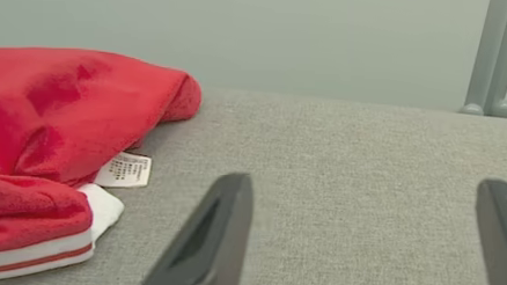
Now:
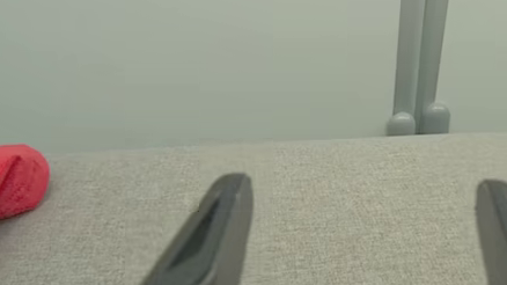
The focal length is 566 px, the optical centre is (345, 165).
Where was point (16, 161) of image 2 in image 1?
[185, 80]
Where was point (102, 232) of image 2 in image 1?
[243, 142]
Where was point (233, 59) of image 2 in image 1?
[331, 33]
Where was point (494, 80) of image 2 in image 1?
out of view
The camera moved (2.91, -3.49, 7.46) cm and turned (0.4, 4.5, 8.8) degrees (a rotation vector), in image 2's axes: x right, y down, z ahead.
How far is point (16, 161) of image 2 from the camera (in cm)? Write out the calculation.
In image 1: (185, 80)
Lens distortion: small
Corrected for the turn = (185, 80) rotated by (-0.4, -4.5, -8.8) degrees = (125, 111)
Shift in x = 125 - 16 = 109 px
Pixels from centre = 125 - 345 = -220 px
Depth = (focal length * move right - pixels from centre * move ahead) / shift = (566 * 2.91 - (-220) * 7.46) / 109 = (1647.06 - (-1641.2)) / 109 = 3288.26 / 109 = 30.2 cm
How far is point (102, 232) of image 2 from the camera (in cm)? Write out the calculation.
In image 1: (243, 142)
Lens distortion: small
Corrected for the turn = (243, 142) rotated by (-0.4, -4.5, -8.8) degrees = (194, 165)
Shift in x = 194 - 102 = 92 px
Pixels from centre = 194 - 345 = -151 px
Depth = (focal length * move right - pixels from centre * move ahead) / shift = (566 * 2.91 - (-151) * 7.46) / 92 = (1647.06 - (-1126.46)) / 92 = 2773.52 / 92 = 30.1 cm
